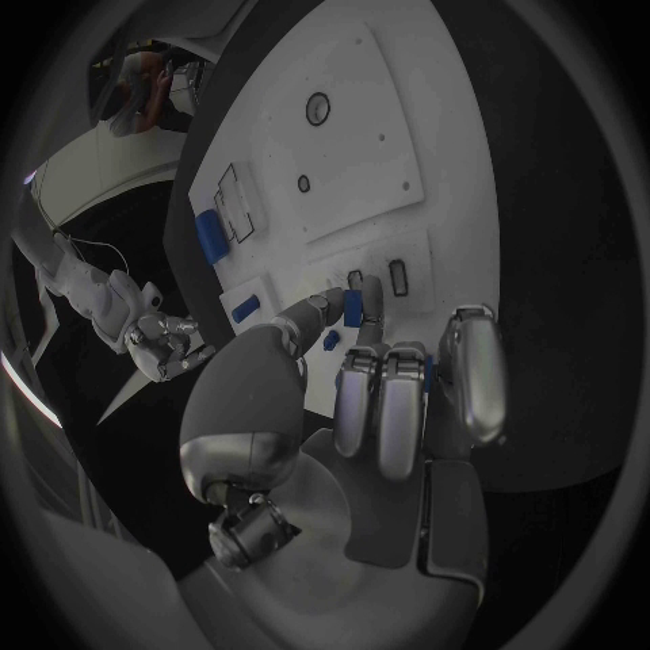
camera range to the surface at [454, 228]: 103 mm
the surface at [318, 179] depth (from camera): 130 mm
the surface at [470, 285] observed depth: 112 mm
the surface at [263, 126]-the surface at [203, 294] closer to camera: The surface at [263, 126]
the surface at [452, 275] distance from lens: 117 mm
